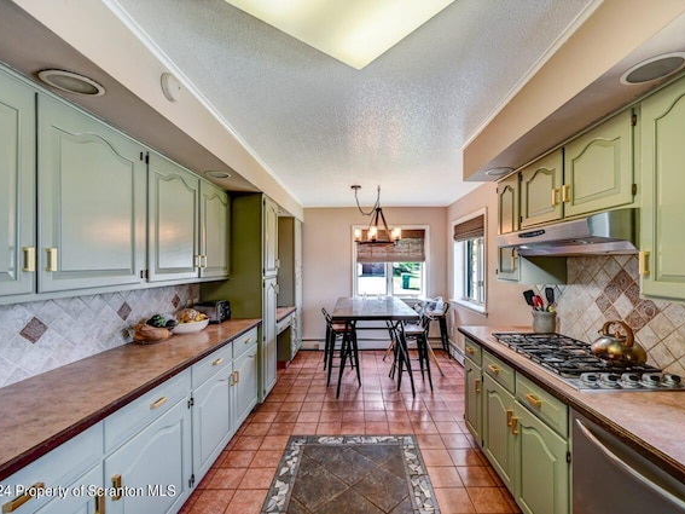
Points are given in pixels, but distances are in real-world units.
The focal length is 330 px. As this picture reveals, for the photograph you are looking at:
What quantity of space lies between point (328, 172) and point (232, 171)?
1228mm

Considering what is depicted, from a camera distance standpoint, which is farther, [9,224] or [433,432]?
[433,432]

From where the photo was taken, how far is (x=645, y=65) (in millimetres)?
1112

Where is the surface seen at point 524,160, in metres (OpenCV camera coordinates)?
(1.22, -0.64, 2.16)

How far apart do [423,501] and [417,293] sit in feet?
12.7

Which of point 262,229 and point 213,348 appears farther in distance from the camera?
point 262,229

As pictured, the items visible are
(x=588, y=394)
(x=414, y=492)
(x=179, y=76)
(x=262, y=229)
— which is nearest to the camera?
(x=588, y=394)

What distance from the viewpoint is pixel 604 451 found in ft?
3.66

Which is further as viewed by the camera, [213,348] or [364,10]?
[213,348]

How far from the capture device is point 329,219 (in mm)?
5619

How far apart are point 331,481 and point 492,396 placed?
120cm

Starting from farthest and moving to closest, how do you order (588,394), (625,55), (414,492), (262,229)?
(262,229), (414,492), (588,394), (625,55)

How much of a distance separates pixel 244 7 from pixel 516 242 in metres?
1.91

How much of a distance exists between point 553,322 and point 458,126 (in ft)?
5.33

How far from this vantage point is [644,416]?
3.72 feet

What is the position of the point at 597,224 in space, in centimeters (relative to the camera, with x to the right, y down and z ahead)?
(110, -14, 139)

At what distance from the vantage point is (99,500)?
1266 mm

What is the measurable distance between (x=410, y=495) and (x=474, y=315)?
2.72 metres

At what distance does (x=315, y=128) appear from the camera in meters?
2.40

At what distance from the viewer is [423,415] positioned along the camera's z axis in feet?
10.0

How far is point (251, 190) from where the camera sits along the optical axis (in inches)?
126

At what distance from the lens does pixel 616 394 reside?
133 centimetres

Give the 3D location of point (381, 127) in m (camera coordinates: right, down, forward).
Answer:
(0.28, -0.93, 2.36)
